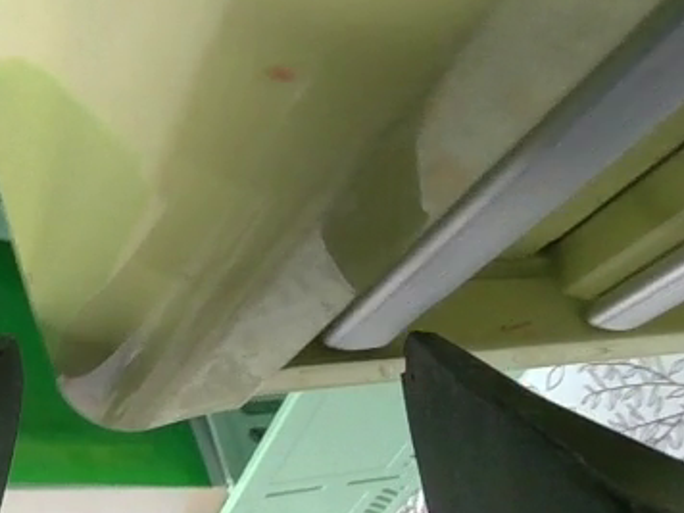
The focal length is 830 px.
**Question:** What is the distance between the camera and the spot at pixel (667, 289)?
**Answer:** roughly 15.7 cm

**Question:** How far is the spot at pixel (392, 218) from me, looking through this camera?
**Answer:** roughly 9.6 cm

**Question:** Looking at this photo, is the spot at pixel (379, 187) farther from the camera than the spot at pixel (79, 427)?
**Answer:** nope

